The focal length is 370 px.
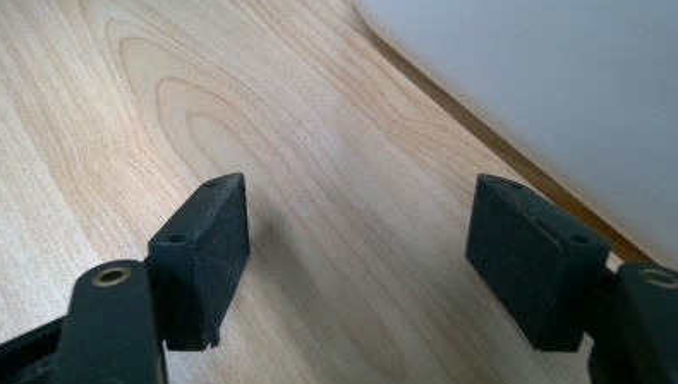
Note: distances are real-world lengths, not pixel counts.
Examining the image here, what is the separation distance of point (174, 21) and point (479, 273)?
0.148 m

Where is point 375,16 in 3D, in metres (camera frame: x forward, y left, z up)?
(0.127, -0.012, 0.060)

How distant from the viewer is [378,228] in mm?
109

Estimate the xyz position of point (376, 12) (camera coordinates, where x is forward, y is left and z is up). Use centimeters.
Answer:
(12.6, -1.3, 6.1)

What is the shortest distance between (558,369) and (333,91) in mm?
105

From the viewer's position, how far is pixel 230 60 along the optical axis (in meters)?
0.140

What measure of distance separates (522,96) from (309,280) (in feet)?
0.245

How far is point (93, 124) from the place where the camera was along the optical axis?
0.124 metres

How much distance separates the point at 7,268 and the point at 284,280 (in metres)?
0.076

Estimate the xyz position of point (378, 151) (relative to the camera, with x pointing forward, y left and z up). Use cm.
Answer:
(12.2, -1.3, 1.3)

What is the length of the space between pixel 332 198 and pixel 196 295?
0.179 ft

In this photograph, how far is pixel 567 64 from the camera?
0.282ft

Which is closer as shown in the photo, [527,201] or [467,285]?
[527,201]

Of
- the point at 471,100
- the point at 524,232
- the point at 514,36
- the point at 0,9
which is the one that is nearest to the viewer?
the point at 524,232

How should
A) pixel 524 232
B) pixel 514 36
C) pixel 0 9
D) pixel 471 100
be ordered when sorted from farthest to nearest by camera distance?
pixel 0 9
pixel 471 100
pixel 514 36
pixel 524 232

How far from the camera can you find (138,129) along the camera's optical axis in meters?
0.123

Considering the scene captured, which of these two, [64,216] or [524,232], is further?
[64,216]

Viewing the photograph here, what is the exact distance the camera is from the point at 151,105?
128 mm

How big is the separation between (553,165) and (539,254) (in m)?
0.049

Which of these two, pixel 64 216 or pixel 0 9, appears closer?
pixel 64 216

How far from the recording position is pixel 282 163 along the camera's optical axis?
0.389 feet

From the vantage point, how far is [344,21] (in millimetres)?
152

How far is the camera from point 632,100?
7.9cm
